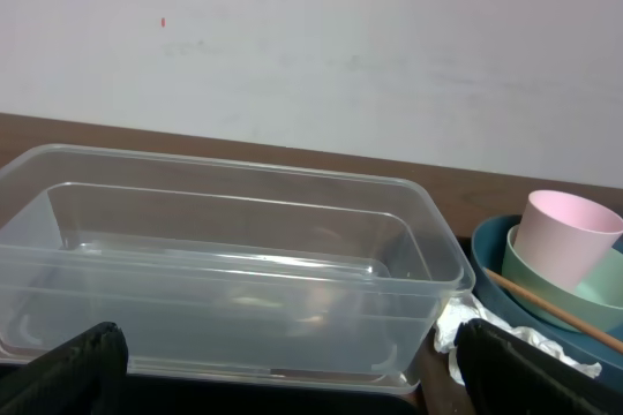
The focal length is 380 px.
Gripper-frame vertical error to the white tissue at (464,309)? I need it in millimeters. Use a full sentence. The gripper's vertical error to the white tissue at (464,309), expressed in its own frame, is 137 mm down.
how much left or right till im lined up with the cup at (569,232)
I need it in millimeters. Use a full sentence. I need to move sideways to line up with the cup at (569,232), and the move is 236 mm right.
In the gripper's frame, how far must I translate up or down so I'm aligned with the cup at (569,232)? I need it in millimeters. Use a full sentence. The TCP, moving up or down in the gripper frame to center on the cup at (569,232), needs to go 82 mm down.
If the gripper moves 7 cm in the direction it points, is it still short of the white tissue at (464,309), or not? yes
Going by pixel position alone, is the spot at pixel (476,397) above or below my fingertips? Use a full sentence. In the photo, the spot at pixel (476,397) is below the fingertips.
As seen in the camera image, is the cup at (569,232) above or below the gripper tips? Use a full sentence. In the camera image, the cup at (569,232) is above the gripper tips.
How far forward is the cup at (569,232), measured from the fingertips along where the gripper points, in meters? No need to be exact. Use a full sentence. For the fingertips to be even with the cup at (569,232), the arm must advance 0.20 m.
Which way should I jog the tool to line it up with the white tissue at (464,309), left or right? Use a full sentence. The lateral correction needed for the white tissue at (464,309) is to the right.
